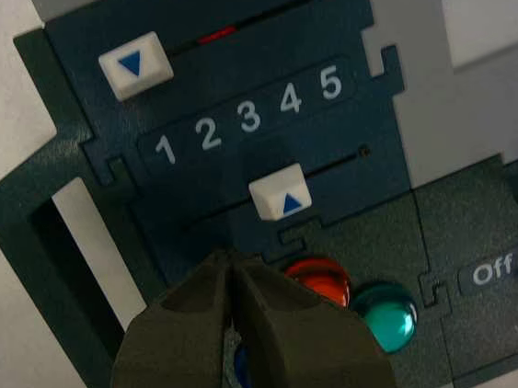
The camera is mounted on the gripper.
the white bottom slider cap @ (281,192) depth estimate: 13.3 cm
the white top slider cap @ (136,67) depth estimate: 11.1 cm
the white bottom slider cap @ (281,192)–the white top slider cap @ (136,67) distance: 6.1 cm
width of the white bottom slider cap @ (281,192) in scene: 1.9 cm
